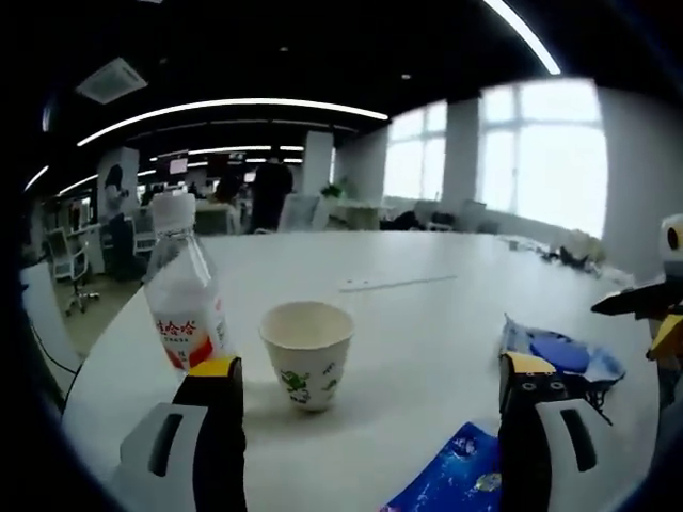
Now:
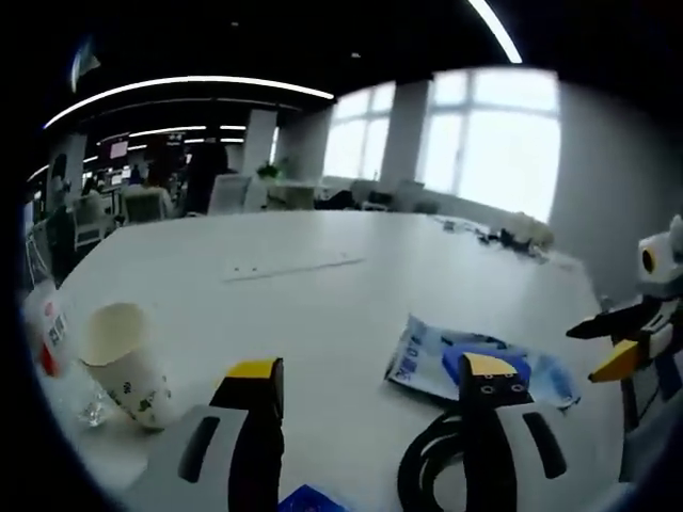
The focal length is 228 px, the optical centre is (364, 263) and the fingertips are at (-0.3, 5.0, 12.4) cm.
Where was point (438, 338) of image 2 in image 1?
[524, 333]
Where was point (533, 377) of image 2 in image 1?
[590, 362]
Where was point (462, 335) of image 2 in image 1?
[540, 332]
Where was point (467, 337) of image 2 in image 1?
[544, 333]
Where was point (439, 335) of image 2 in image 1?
[524, 331]
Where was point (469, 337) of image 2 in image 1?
[545, 333]
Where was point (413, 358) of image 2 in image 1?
[513, 344]
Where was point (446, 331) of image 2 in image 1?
[530, 328]
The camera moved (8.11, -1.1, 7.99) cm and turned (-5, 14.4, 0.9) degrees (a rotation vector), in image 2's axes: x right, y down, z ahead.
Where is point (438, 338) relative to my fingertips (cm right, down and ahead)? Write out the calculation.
In image 1: (524, 333)
Lens distortion: too large to triangulate
Depth by eye ≈ 24.3 cm
Right of the camera ≈ 8.5 cm
Down from the camera ≈ 8.7 cm
From the fingertips = (right, down, depth) − fingertips = (8.5, 8.7, 24.3) − (-0.3, 5.0, 12.4) = (8.8, 3.7, 11.9) cm
Is that point where the fingertips would close? no
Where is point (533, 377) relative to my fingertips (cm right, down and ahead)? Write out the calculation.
In image 1: (590, 362)
Lens distortion: too large to triangulate
Depth by eye ≈ 18.1 cm
Right of the camera ≈ 19.3 cm
Down from the camera ≈ 13.0 cm
From the fingertips = (right, down, depth) − fingertips = (19.3, 13.0, 18.1) − (-0.3, 5.0, 12.4) = (19.6, 8.0, 5.7) cm
Is that point where the fingertips would close? no
